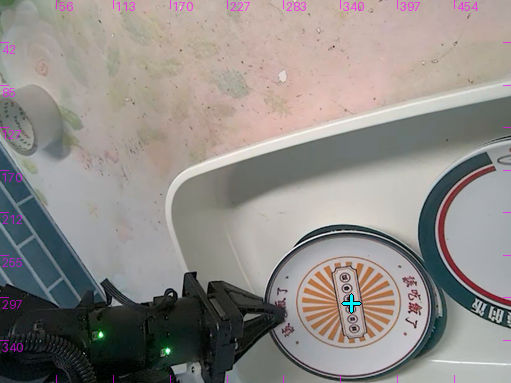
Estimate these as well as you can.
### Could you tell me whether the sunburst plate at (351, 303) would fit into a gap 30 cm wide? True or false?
True.

